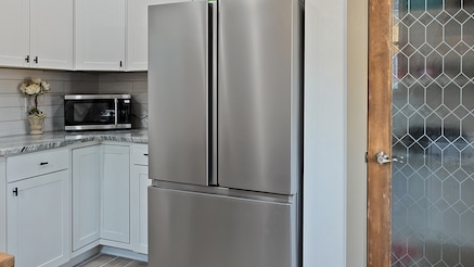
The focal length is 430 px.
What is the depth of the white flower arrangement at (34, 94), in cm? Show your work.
Edges: (34, 77), (34, 115)
True size ≈ 30.1 cm
Apparent size = 115 − 77 = 38 px
Depth = focal length × true size ÷ apparent size = 430 × 30.1 ÷ 38 = 340.6 cm
